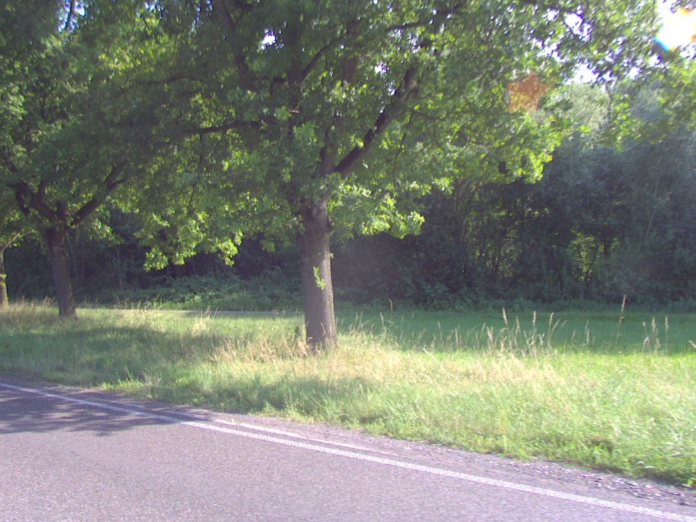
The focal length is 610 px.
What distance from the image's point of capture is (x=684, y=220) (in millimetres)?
28860

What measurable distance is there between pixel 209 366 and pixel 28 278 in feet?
128

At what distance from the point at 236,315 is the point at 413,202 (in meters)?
15.3

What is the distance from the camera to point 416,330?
2174 centimetres

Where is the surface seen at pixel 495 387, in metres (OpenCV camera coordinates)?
(1.88, 1.60, 8.30)

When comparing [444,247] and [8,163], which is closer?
[8,163]

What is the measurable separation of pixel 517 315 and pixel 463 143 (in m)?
10.1

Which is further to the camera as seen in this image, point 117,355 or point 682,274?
point 682,274

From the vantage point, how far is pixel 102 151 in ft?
46.1

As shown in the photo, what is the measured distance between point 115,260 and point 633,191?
2962 centimetres

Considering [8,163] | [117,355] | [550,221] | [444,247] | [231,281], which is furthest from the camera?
[231,281]

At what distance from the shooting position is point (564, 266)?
94.8 feet

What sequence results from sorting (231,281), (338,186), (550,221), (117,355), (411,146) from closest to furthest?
(338,186), (117,355), (411,146), (550,221), (231,281)

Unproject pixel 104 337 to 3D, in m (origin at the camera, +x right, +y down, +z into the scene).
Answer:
(-6.05, 1.86, 14.60)

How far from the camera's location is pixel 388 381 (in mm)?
9168

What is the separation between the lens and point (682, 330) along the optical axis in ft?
67.4

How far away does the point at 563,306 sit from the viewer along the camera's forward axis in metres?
27.2

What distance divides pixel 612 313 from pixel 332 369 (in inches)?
641

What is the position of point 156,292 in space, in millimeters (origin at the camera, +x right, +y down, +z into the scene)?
(-12103, 1928, 37354)

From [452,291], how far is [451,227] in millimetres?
3129

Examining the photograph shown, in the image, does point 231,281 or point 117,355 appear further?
point 231,281

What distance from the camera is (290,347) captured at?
12.9 meters

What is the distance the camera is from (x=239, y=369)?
33.5 ft
